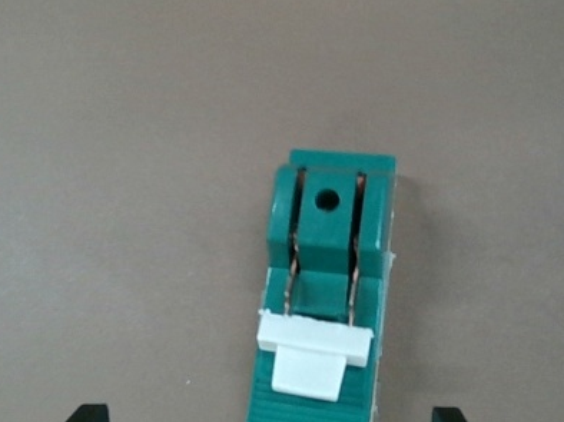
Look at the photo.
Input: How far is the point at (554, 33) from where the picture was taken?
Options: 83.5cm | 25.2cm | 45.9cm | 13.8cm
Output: 25.2cm
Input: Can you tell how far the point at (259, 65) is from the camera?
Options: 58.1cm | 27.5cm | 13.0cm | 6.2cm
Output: 27.5cm
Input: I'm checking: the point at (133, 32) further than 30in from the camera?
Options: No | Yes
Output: No
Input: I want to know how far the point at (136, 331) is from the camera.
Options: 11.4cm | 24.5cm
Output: 24.5cm
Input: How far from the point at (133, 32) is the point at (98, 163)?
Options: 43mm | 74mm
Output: 74mm
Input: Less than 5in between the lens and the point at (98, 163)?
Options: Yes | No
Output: No
